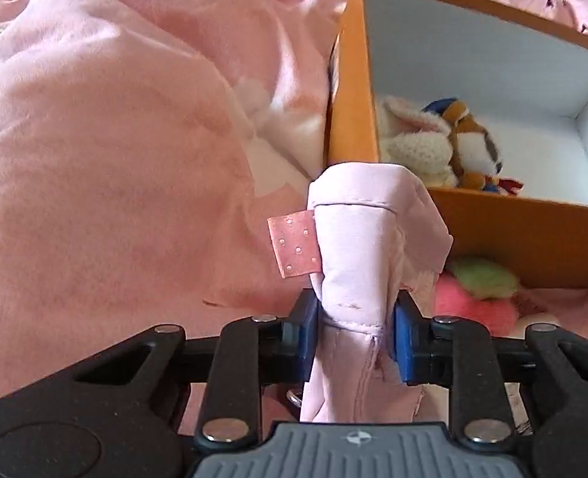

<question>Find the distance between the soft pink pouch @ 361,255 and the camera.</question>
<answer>~13.3 cm</answer>
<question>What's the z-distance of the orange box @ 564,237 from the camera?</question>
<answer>~24.2 cm</answer>
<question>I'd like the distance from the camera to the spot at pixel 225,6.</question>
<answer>~31.7 cm</answer>
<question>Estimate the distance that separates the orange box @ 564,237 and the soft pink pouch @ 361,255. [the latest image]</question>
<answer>~18.3 cm</answer>
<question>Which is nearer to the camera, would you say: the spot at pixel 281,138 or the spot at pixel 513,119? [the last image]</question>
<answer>the spot at pixel 281,138</answer>
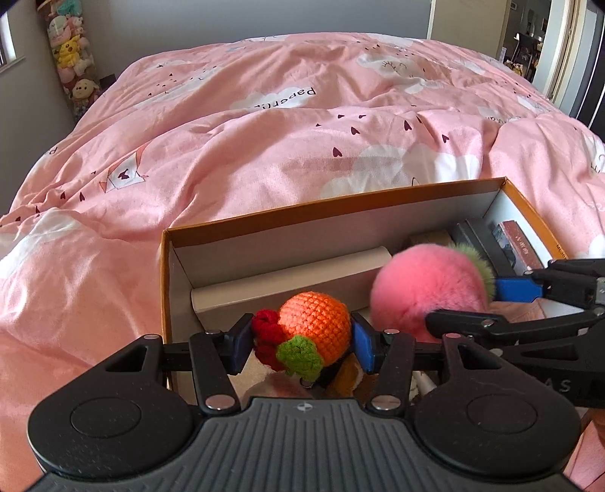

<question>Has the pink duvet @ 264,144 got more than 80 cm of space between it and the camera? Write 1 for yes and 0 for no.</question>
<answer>0</answer>
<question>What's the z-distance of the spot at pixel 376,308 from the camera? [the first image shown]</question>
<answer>~12.8 cm</answer>
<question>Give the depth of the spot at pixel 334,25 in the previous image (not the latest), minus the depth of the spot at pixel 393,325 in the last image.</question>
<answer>22.1 cm</answer>
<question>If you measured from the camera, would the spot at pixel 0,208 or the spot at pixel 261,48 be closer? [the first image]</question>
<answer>the spot at pixel 0,208</answer>
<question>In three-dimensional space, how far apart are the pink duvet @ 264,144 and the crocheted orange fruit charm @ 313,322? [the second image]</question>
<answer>~26.7 cm</answer>
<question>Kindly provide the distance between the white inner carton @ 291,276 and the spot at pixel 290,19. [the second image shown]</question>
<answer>~189.3 cm</answer>
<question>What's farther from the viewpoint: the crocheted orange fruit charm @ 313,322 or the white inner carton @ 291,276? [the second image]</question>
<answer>the white inner carton</answer>
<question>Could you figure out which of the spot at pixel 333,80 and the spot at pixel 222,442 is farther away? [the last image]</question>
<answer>the spot at pixel 333,80</answer>
